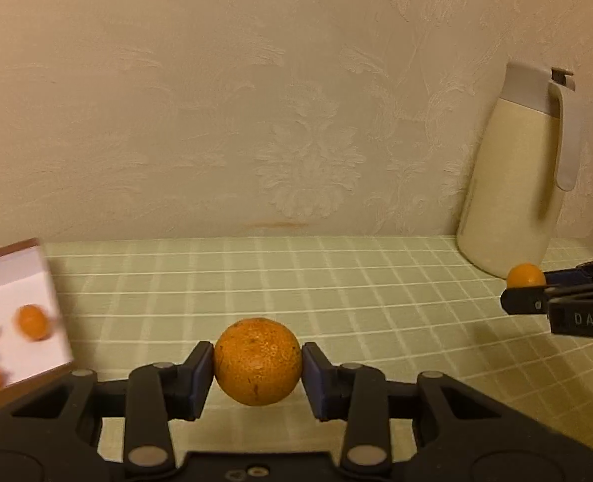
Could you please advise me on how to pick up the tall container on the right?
Grasp it firmly by its handle and keep it upright in case there is liquid inside.
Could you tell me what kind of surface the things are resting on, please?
They are on a table covered with a pale green cloth with a checked pattern of light lines.
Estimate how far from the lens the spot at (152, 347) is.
Measured from the camera, the spot at (152, 347) is 269 millimeters away.
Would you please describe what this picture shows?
A black gripper holds an orange fruit above a table, with a cream jug and a second gripper holding a small orange item on the right, and a box with orange items on the left.
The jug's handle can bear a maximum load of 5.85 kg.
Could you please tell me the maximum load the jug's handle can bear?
5.85 kg
